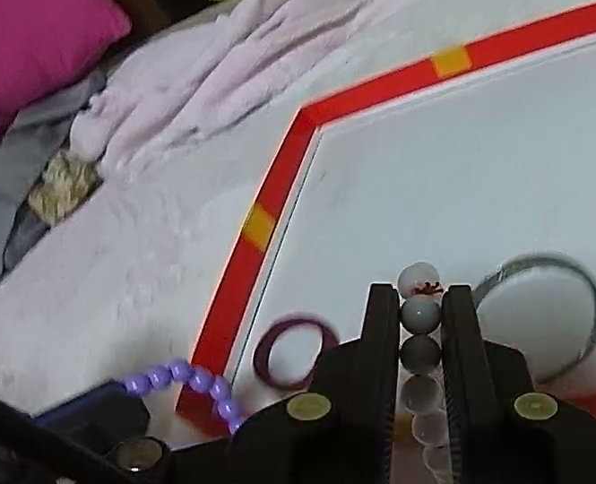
The real-world distance between the surface at x=182, y=31 and the surface at x=508, y=463 is approximately 31.9 in.
The real-world distance between the surface at x=44, y=121 and the surface at x=49, y=282 is approximately 14.8 in.
The real-world distance between the surface at x=532, y=231 and the surface at x=26, y=427 is approximately 9.5 in.
In terms of distance to the camera, between the surface at x=33, y=48 and the surface at x=532, y=231 the larger belongs to the surface at x=33, y=48.
The estimated depth of the surface at x=49, y=282 from the camera is 23.6 in.
Looking through the camera, the surface at x=182, y=31 is about 30.6 in away.
By my estimate, the surface at x=508, y=463 is 2.8 in from the camera.
